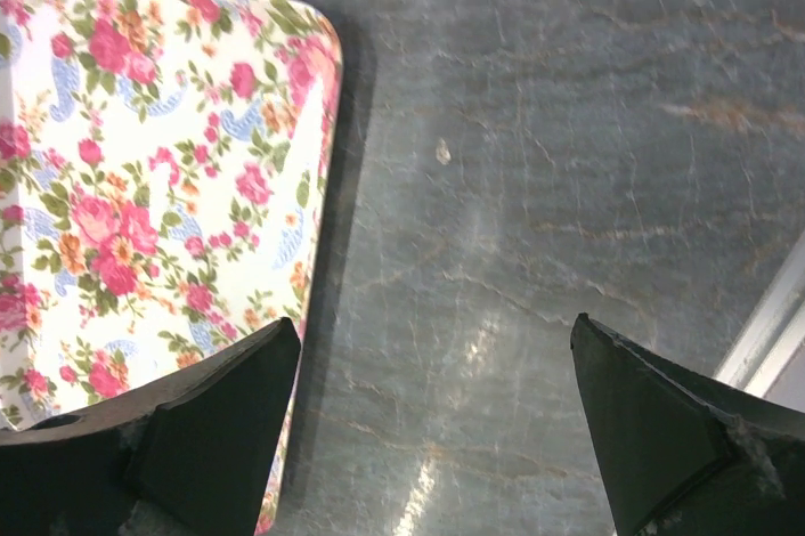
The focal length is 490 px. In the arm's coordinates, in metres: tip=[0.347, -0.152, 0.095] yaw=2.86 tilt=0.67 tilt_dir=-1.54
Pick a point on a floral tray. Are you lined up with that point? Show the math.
Floral tray: pixel (154, 104)
Going straight down, the gripper lands at: (480, 263)
Error right in the image: about -0.170 m
Error up in the image: about 0.075 m
Image right, in the arm's axes = (cos(yaw), sin(yaw)) = (cos(2.86), sin(2.86)) = (-0.961, 0.278)
Image up, in the arm's axes = (-sin(yaw), cos(yaw)) = (-0.278, -0.961)
Move = error right * image right + error up * image up = -0.170 * (-0.961, 0.278) + 0.075 * (-0.278, -0.961) = (0.143, -0.119) m
Goal = tip + move = (0.347, -0.152) + (0.143, -0.119) = (0.490, -0.271) m
Distance to move = sqrt(0.143^2 + (-0.119)^2) = 0.186 m
Lined up (within 0.02 m)? 0.186 >= 0.02, so no
